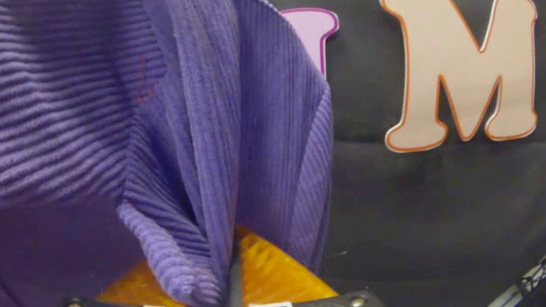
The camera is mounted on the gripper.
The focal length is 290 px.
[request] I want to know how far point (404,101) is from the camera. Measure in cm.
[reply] Somewhere near 44.6 centimetres.
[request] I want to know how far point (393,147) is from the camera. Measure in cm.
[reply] Somewhere near 47.8 centimetres.
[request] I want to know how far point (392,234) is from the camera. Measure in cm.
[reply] Somewhere near 51.3 centimetres.
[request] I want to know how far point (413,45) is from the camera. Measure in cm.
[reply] Somewhere near 39.9 centimetres.
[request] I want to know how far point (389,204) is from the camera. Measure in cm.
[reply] Somewhere near 50.3 centimetres.
